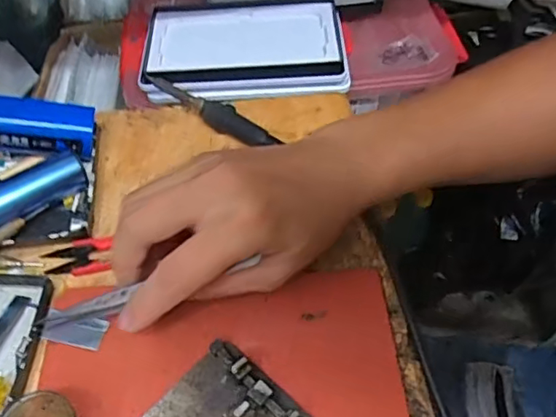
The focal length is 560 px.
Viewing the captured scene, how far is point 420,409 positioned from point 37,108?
314mm

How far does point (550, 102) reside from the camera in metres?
0.36

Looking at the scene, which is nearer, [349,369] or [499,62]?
[349,369]

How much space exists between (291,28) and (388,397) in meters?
0.35

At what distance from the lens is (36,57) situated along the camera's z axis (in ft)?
2.33

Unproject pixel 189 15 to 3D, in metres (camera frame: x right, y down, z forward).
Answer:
(-0.083, -0.182, 0.520)

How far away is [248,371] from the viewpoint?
0.31 m

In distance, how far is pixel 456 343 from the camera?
20.83 inches

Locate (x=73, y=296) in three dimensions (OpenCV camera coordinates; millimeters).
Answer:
(-130, 56, 351)

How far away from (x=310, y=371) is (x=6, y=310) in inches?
7.53

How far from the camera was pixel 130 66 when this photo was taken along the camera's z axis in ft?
1.71

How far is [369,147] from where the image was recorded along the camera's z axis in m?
0.34

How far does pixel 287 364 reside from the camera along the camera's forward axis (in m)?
0.32

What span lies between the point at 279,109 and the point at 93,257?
0.19 m

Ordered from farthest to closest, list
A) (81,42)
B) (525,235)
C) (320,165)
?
(525,235) → (81,42) → (320,165)

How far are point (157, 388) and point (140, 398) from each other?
0.01m

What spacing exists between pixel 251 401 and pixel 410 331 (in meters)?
0.10

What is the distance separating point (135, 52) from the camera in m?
0.53

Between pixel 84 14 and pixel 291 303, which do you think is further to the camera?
pixel 84 14

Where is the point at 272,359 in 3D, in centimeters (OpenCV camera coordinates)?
(-0.3, 8.6, 32.4)

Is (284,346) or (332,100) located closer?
(284,346)

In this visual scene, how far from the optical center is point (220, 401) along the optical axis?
307mm

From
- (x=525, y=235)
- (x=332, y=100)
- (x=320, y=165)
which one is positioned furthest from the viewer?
(x=525, y=235)
